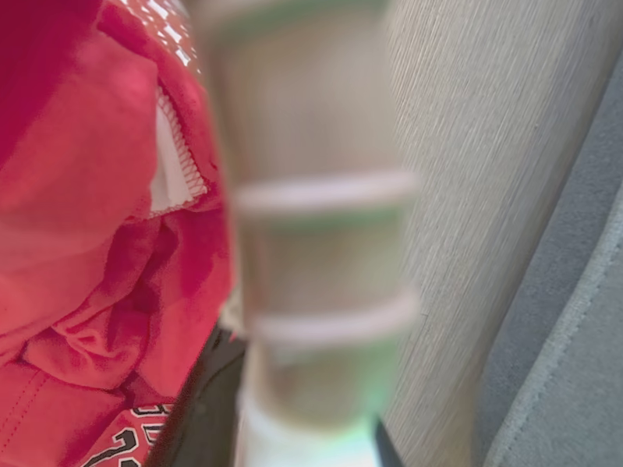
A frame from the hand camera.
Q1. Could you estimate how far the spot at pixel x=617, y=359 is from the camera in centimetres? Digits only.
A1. 16.8

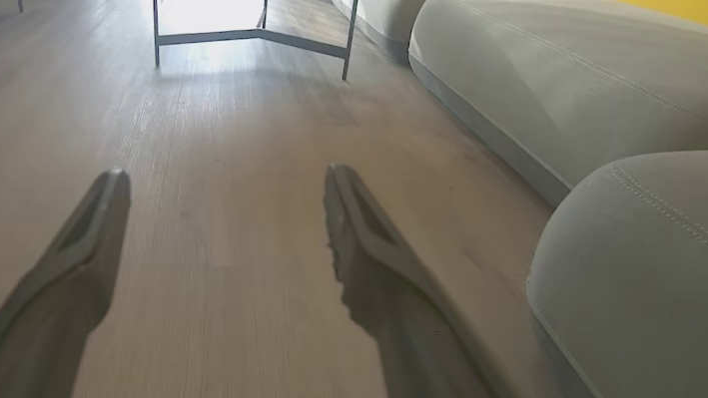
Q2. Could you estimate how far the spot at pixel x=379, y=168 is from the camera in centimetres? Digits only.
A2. 120.9

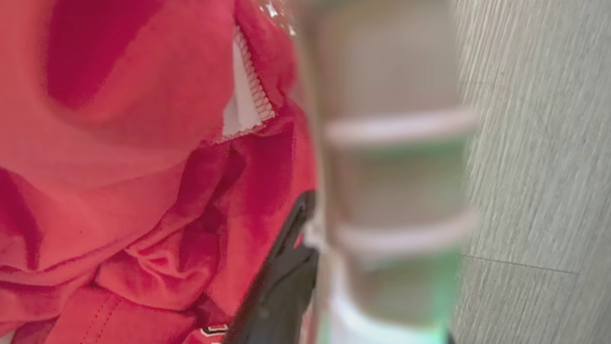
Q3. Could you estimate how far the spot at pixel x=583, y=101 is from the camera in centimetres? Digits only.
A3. 13.8

